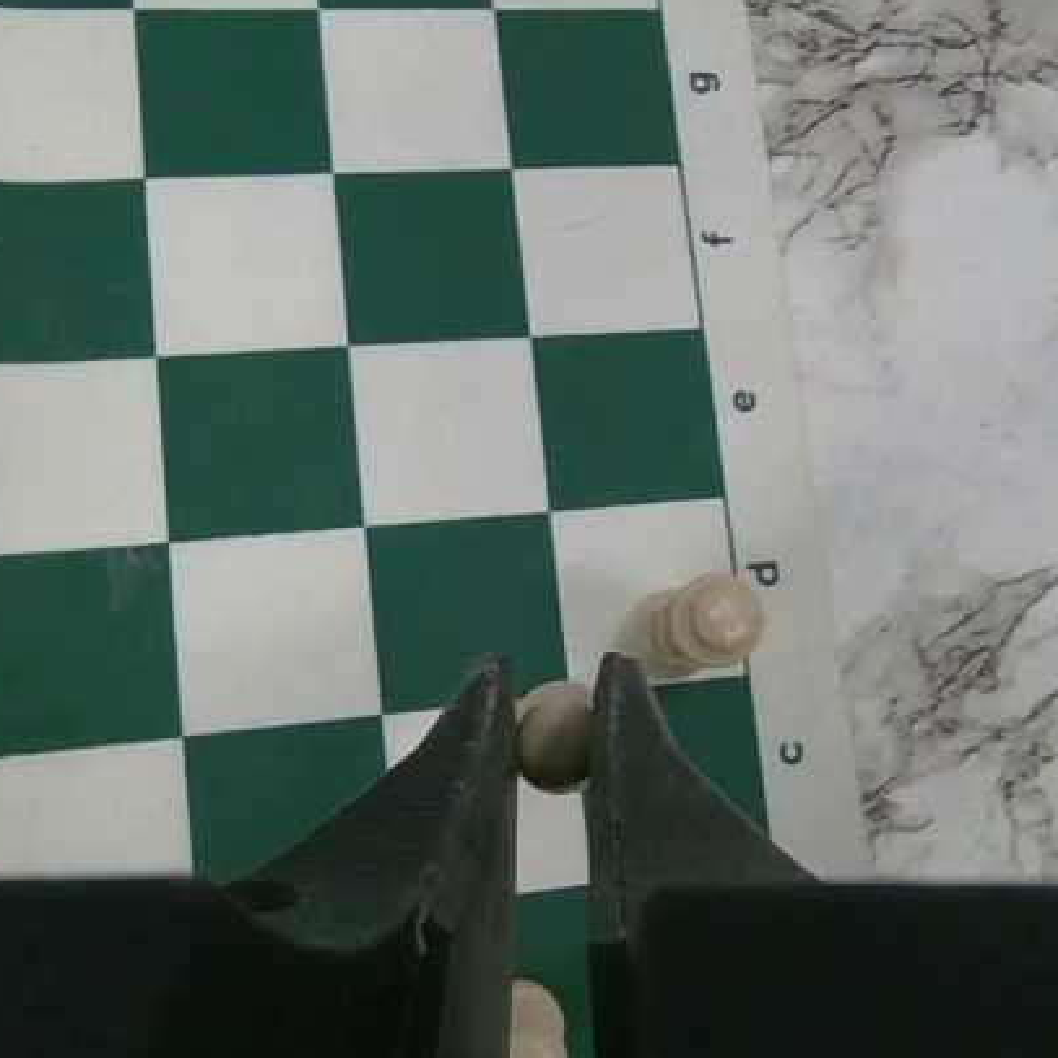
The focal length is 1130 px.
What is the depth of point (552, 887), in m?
0.075
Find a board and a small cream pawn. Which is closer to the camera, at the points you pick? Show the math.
Board: at (149, 360), depth ≈ 21.9 cm
Small cream pawn: at (692, 630), depth ≈ 18.5 cm
Comparison: 18.5 < 21.9
Closer: small cream pawn
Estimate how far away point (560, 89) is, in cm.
24.3
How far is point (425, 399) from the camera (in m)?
0.228
